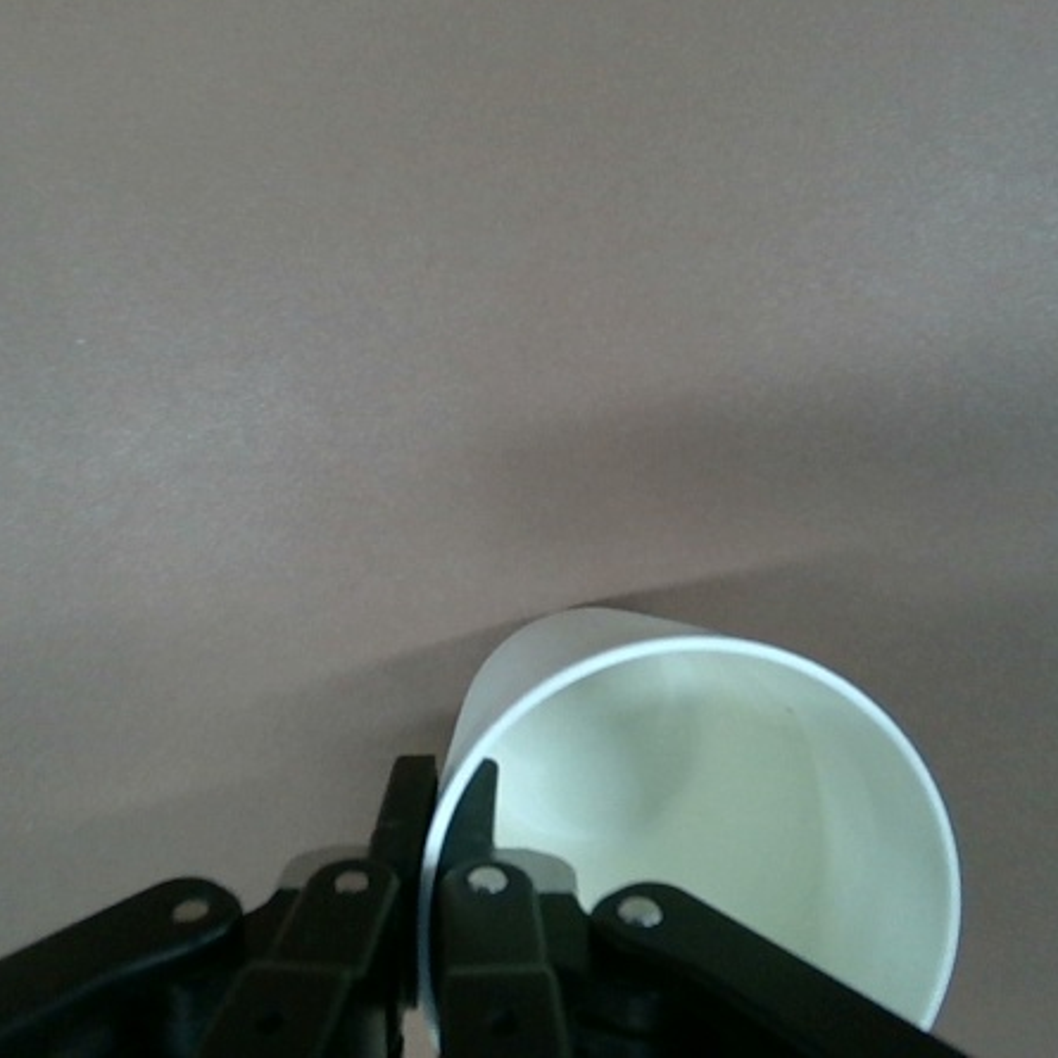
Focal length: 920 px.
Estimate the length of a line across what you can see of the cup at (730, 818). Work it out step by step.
Actual size ≈ 7.9 cm
Edge pixels: (433, 820), (946, 818)
Size in pixels = √((946 − 433)² + (820 − 818)²) = 513 px
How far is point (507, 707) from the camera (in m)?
0.137
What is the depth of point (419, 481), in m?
0.208
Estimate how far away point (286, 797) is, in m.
0.212
